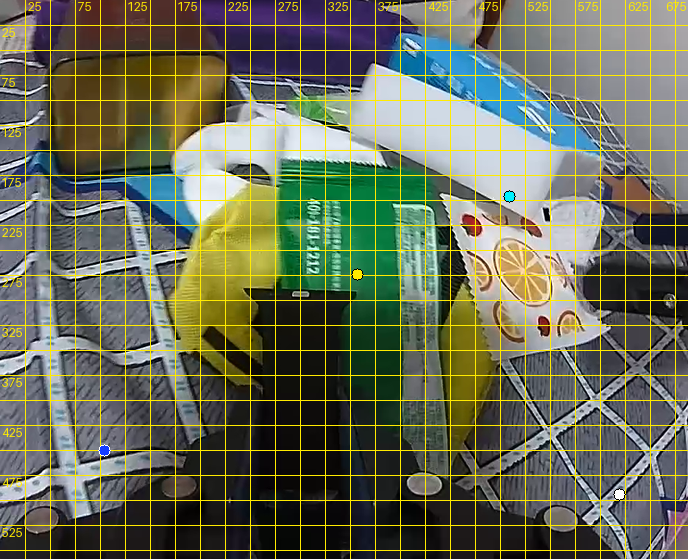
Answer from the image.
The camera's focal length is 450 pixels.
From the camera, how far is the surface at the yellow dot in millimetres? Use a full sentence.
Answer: The surface at the yellow dot sits 136 millimeters from the camera.
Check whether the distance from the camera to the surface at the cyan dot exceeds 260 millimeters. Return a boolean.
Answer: False
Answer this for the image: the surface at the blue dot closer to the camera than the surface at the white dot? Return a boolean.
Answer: True
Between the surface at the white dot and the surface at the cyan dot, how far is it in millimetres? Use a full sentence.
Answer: The distance of the surface at the cyan dot from the surface at the white dot is about 131 millimeters.
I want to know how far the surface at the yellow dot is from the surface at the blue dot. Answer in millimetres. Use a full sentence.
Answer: The Euclidean distance from the surface at the yellow dot to the surface at the blue dot measures 89 millimeters.
